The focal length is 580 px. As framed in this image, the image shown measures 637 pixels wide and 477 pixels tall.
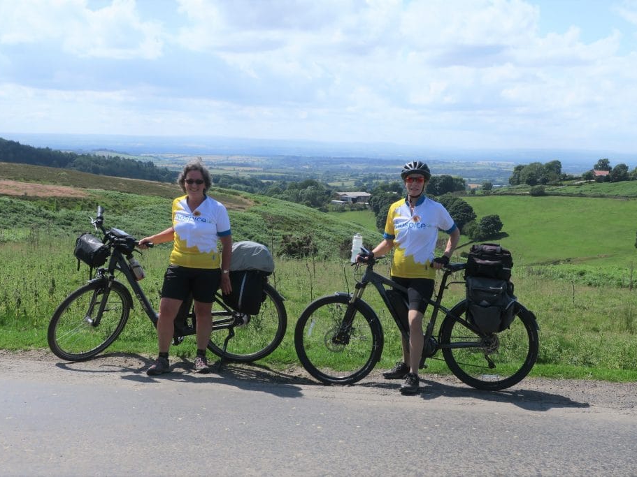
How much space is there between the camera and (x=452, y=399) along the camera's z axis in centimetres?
513

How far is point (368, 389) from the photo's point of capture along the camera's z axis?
212 inches

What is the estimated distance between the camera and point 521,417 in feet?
15.4

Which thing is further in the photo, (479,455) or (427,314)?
(427,314)

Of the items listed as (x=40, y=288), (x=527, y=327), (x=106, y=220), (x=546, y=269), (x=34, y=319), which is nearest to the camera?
(x=527, y=327)

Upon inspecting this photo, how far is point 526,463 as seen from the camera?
3854 millimetres

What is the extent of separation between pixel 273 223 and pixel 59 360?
5349 centimetres

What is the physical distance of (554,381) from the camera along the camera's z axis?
5722mm

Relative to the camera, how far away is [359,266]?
606cm

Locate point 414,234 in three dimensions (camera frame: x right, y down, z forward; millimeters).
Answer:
(904, -39, 5431)

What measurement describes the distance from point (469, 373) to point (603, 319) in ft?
18.0

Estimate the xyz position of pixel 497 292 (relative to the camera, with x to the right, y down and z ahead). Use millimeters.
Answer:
(1622, 495, 5270)

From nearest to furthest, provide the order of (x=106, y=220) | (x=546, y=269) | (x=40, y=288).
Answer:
(x=40, y=288), (x=546, y=269), (x=106, y=220)

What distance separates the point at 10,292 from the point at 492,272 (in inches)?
269

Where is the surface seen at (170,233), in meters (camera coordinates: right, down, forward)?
(-1.53, -0.05, 5.94)

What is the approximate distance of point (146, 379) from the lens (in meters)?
5.38

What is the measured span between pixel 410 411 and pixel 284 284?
7323 millimetres

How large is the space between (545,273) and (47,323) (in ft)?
89.3

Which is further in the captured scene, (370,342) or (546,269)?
(546,269)

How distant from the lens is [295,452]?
390 centimetres

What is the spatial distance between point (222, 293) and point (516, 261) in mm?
55599

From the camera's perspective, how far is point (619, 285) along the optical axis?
824 inches
